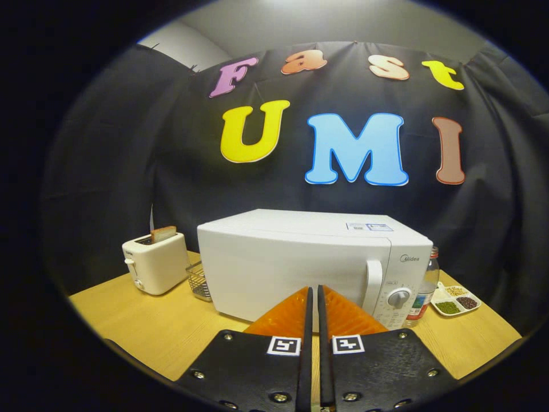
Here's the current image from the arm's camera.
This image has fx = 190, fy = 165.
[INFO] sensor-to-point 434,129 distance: 42.9 cm
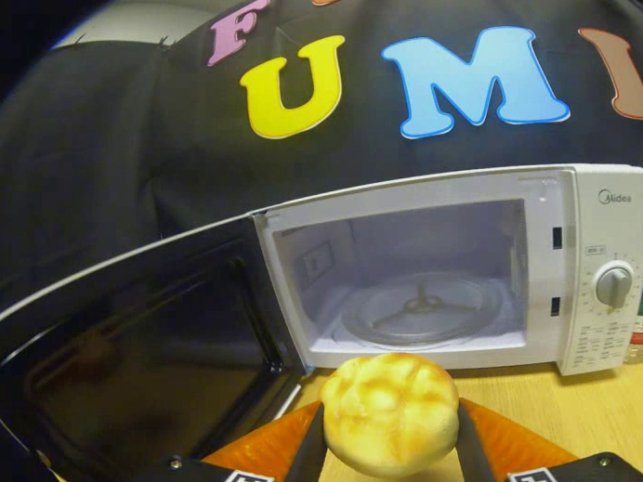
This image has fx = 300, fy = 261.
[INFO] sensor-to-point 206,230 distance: 25.8 cm
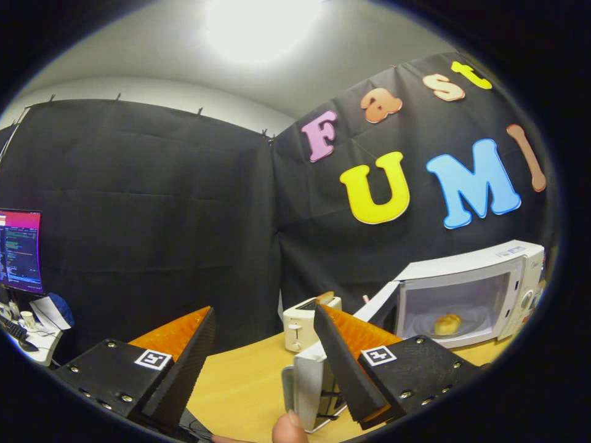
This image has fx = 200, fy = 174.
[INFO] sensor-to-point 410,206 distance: 67.3 cm
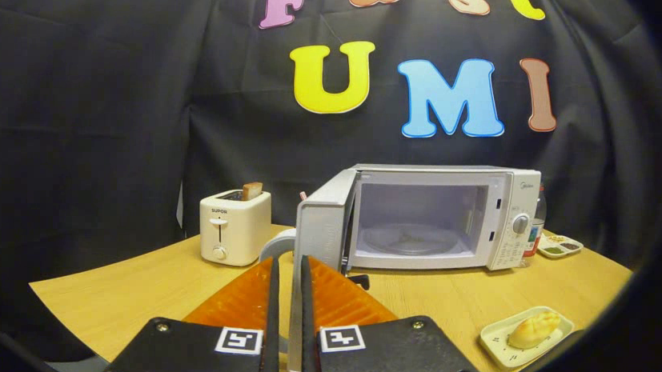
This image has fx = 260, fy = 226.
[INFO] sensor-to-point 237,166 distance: 93.0 cm
